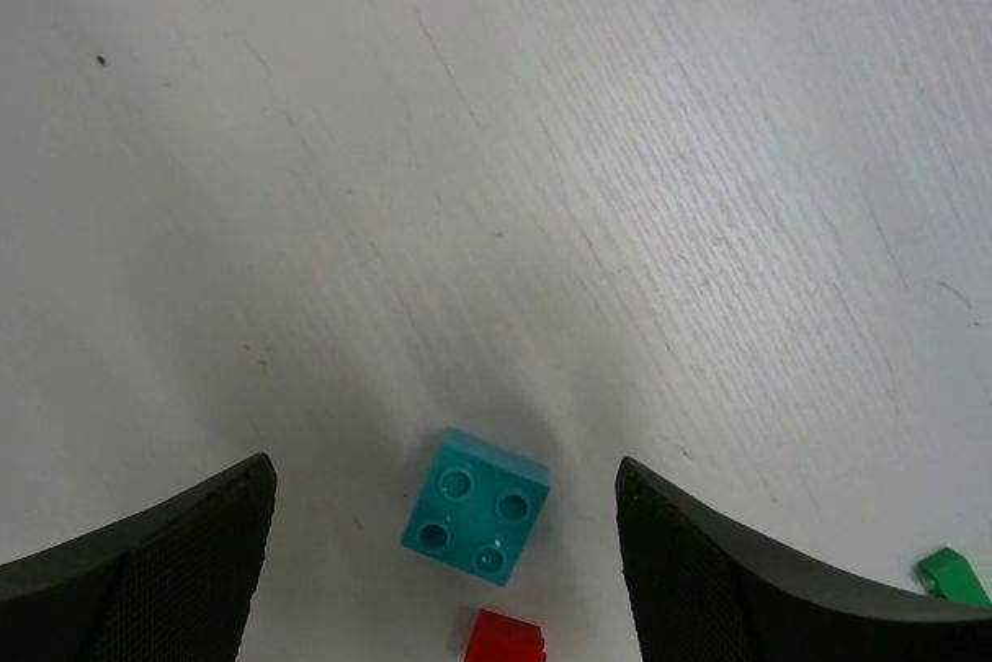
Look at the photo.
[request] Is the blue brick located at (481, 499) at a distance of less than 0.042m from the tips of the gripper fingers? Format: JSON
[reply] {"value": true}
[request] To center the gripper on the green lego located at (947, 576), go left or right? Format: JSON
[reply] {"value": "right"}
